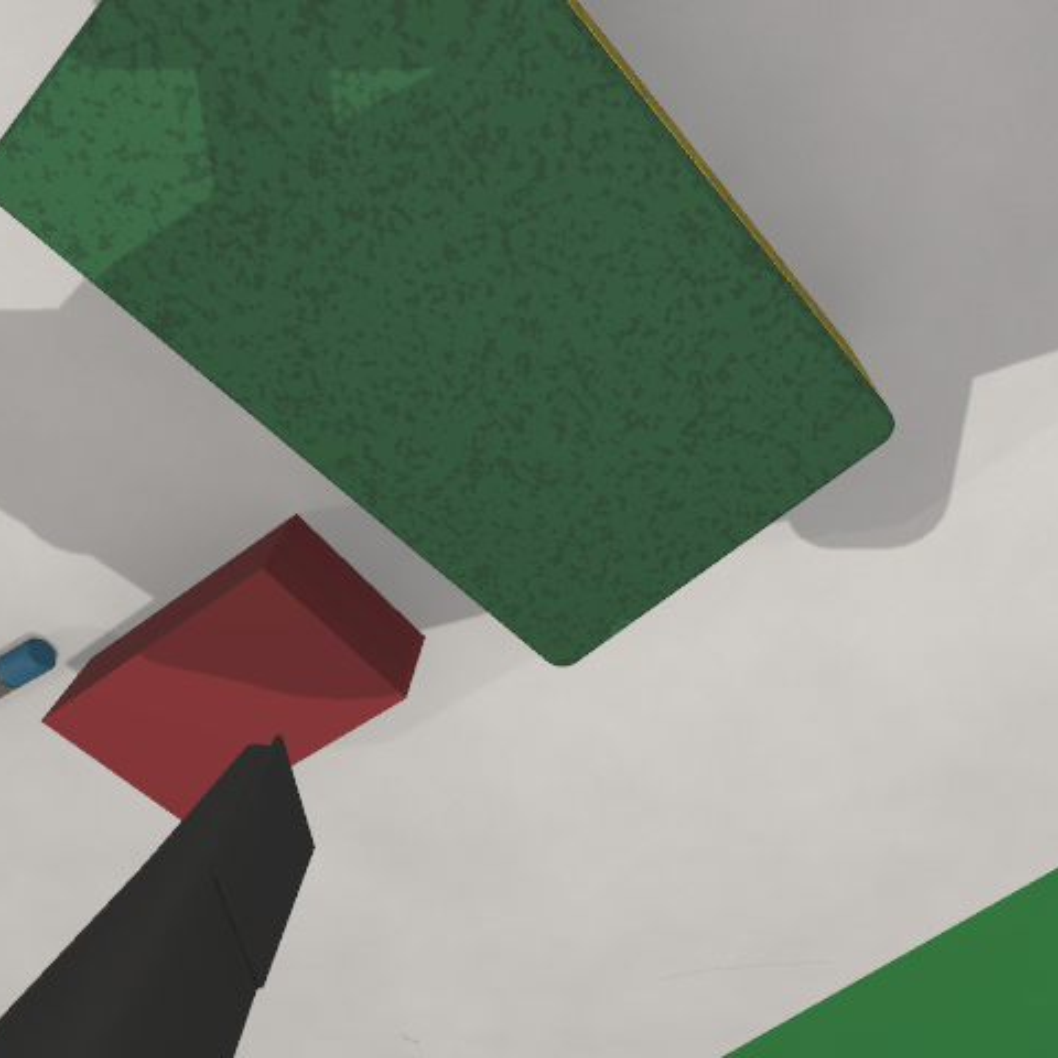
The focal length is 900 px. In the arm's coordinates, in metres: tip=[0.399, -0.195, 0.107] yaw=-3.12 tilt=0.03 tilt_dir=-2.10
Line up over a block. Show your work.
Block: pixel (241, 668)
Where the gripper would land: (756, 480)
Offset right in the picture ≈ -0.097 m
Offset up in the picture ≈ -0.048 m
Picture right, in the arm's axes = (cos(yaw), sin(yaw)) = (cos(-3.12), sin(-3.12)) = (-1.000, -0.022)
Picture up, in the arm's axes = (-sin(yaw), cos(yaw)) = (0.022, -1.000)
Move = offset right × picture right + offset up × picture up = -0.097 × (-1.000, -0.022) + (-0.048) × (0.022, -1.000) = (0.096, 0.050) m
Target = tip + move = (0.399, -0.195) + (0.096, 0.050) = (0.495, -0.145) m
Distance to move = √(0.096² + 0.050²) = 0.108 m
Lined up before the move (within 0.02 m)? 0.108 ≥ 0.02, so no
